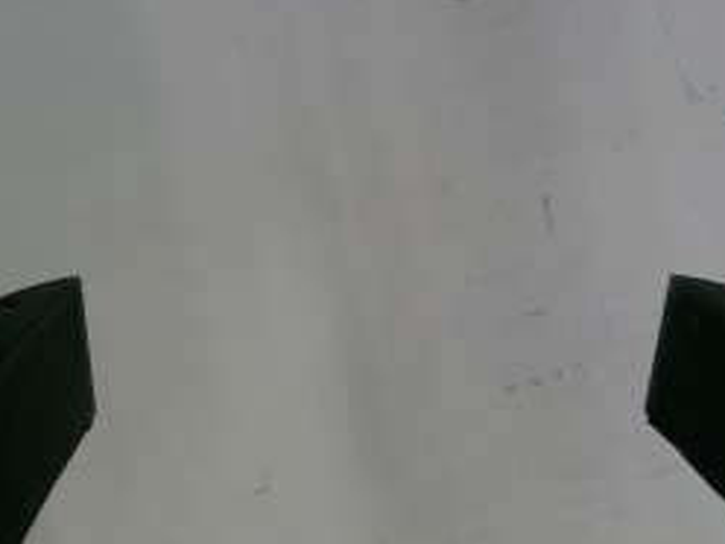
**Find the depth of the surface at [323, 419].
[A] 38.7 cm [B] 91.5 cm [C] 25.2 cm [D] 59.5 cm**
[C] 25.2 cm

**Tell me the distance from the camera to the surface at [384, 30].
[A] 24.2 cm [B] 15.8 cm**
[A] 24.2 cm

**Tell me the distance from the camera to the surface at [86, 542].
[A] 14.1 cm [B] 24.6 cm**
[B] 24.6 cm

